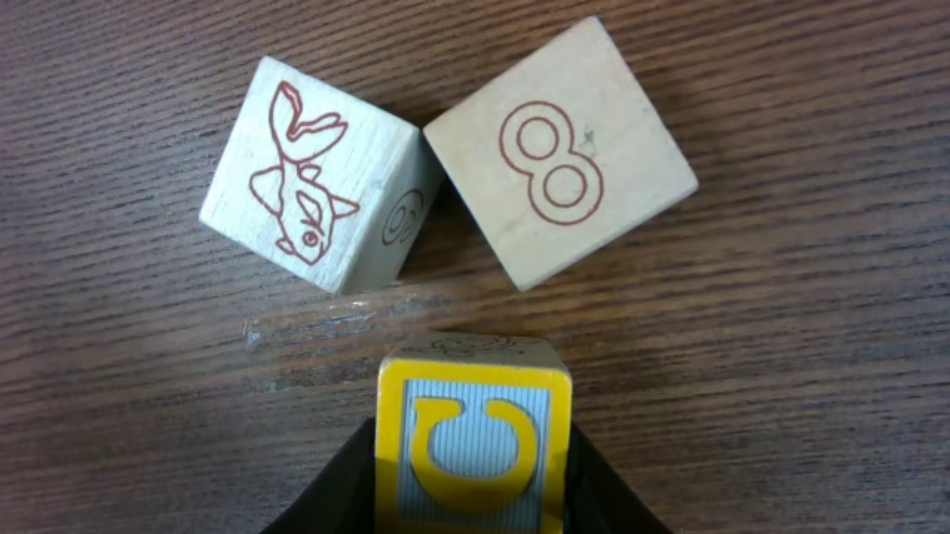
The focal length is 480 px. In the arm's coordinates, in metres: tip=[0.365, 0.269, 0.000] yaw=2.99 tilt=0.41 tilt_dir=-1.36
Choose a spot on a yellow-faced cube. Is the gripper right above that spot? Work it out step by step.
Yellow-faced cube: at (472, 410)
Where the gripper would land: (469, 442)
Gap right in the picture ≈ 0.004 m
Gap up in the picture ≈ 0.014 m
Picture right, in the arm's axes = (cos(yaw), sin(yaw)) = (cos(2.99), sin(2.99)) = (-0.989, 0.151)
Picture up, in the arm's axes = (-sin(yaw), cos(yaw)) = (-0.151, -0.989)
Move = gap right × picture right + gap up × picture up = 0.004 × (-0.989, 0.151) + 0.014 × (-0.151, -0.989) = (-0.006, -0.013) m
Target = tip + move = (0.365, 0.269) + (-0.006, -0.013) = (0.359, 0.256) m
Distance to move = √((-0.006)² + (-0.013)²) = 0.014 m
Lined up (within 0.02 m)? 0.014 < 0.02, so yes
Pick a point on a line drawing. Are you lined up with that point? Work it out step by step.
Line drawing: at (305, 208)
Where the gripper would land: (469, 442)
Gap right in the picture ≈ -0.024 m
Gap up in the picture ≈ 0.045 m
Picture right, in the arm's axes = (cos(yaw), sin(yaw)) = (cos(2.99), sin(2.99)) = (-0.989, 0.151)
Picture up, in the arm's axes = (-sin(yaw), cos(yaw)) = (-0.151, -0.989)
Move = gap right × picture right + gap up × picture up = -0.024 × (-0.989, 0.151) + 0.045 × (-0.151, -0.989) = (0.017, -0.048) m
Target = tip + move = (0.365, 0.269) + (0.017, -0.048) = (0.382, 0.221) m
Distance to move = √(0.017² + (-0.048)²) = 0.051 m
Lined up (within 0.02 m)? 0.051 ≥ 0.02, so no
